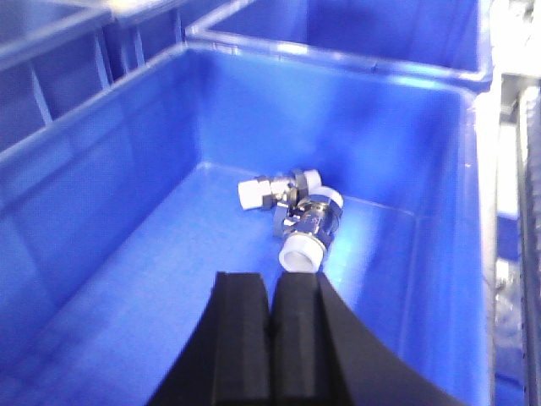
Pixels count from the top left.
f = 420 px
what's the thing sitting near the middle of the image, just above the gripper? It looks like a shiny metal pipe fitting with whitish ends.
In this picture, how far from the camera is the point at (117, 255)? 41.2 centimetres
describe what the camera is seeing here A gripper is reaching over a mostly empty blue bin with a shiny metal fitting lying toward its far end, and parts of other blue bins show around it.
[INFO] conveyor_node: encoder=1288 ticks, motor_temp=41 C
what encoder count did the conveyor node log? 1288 ticks
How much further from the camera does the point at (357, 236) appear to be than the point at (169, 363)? 11.7 centimetres
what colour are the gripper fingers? black
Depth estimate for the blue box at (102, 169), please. 37.1 centimetres
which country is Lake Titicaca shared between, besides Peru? Lake Titicaca is shared between Peru and Bolivia.
